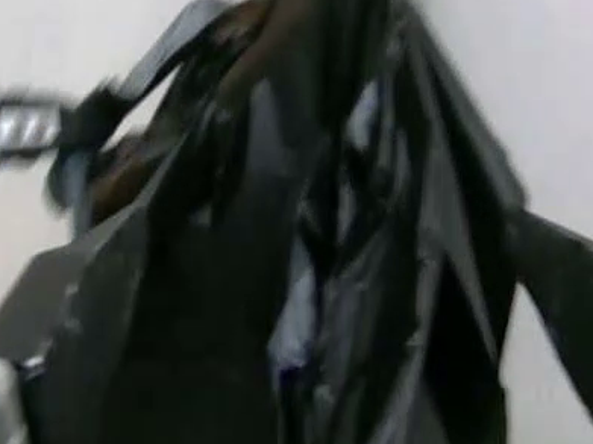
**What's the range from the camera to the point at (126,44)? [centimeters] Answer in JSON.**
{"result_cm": 47.9}

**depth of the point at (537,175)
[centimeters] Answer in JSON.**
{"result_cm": 40.1}

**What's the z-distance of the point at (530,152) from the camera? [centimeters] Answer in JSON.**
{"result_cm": 39.8}

